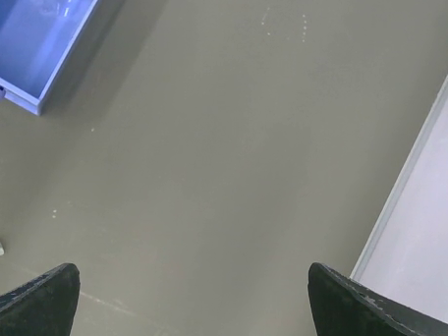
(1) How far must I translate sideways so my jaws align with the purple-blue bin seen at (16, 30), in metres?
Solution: 0.156 metres to the left
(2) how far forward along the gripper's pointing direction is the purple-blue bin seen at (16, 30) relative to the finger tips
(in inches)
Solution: Approx. 10.1 inches
